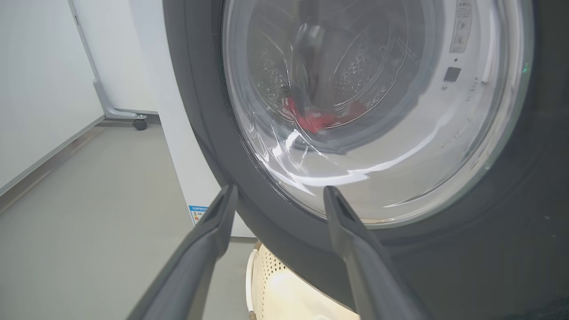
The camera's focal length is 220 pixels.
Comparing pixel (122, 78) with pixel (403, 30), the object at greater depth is pixel (122, 78).
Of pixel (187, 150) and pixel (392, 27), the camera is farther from pixel (187, 150).
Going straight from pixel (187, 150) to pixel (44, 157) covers 73.6 cm.
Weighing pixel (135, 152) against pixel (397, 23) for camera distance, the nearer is pixel (397, 23).
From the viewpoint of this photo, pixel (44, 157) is 71.4 cm away.
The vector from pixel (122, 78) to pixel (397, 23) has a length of 97.4 cm.
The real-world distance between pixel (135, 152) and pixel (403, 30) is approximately 95.1 cm.
